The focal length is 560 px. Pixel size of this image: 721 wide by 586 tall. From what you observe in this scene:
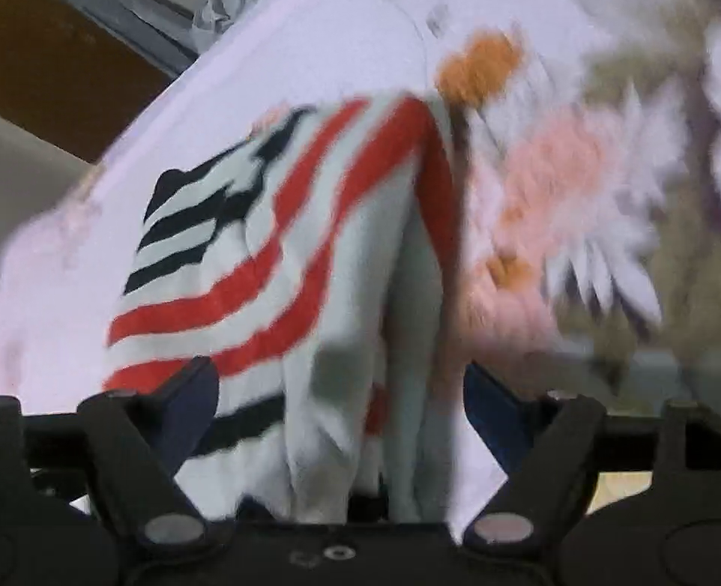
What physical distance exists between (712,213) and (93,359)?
0.476m

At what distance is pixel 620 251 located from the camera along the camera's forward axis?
0.158 m

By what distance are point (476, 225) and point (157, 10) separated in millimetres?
1976

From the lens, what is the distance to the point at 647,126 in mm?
161

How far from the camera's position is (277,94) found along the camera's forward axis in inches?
14.39

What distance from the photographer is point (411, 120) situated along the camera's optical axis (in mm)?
210

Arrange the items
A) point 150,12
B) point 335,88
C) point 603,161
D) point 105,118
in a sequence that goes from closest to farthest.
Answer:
point 603,161 < point 335,88 < point 150,12 < point 105,118

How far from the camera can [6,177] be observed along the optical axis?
2.237 m

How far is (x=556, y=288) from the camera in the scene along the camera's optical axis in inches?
6.74

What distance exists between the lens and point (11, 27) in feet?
5.812

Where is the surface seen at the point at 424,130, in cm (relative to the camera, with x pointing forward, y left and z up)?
(21.1, -2.5, 6.3)

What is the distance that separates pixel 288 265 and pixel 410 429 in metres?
0.077

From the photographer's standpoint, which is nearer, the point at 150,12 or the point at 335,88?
the point at 335,88

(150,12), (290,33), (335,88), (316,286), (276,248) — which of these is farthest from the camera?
(150,12)

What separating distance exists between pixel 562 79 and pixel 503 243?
0.069 metres

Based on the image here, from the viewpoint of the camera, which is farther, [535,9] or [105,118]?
[105,118]

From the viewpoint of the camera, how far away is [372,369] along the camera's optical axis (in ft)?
0.596

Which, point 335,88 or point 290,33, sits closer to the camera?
point 335,88

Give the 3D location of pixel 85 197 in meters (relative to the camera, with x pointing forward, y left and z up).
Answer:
(0.679, 0.369, 0.122)

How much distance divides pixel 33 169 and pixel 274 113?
2558mm

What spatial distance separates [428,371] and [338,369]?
0.124ft

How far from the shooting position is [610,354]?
0.494 ft

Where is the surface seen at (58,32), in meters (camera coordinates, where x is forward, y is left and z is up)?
(1.829, 1.219, 1.024)
